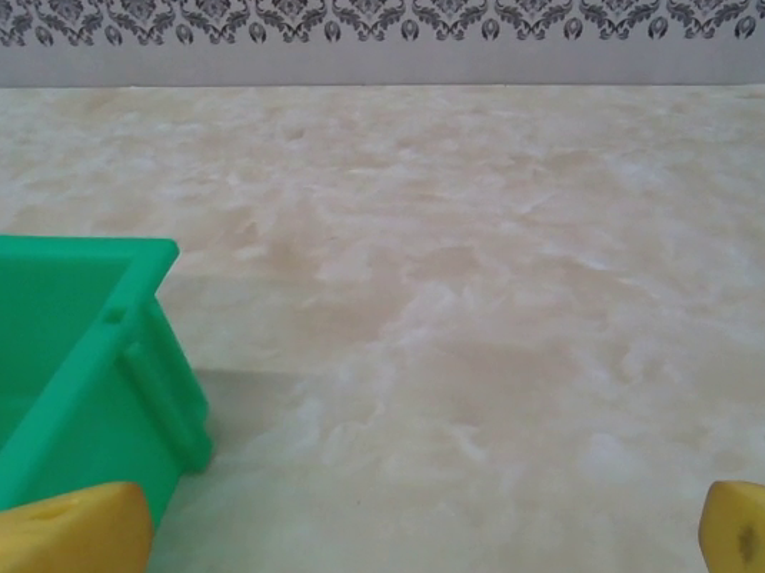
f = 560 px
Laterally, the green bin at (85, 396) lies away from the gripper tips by 0.08 metres left.
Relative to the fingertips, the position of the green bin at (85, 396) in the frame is higher.
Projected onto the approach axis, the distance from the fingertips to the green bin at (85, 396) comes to 0.04 metres.
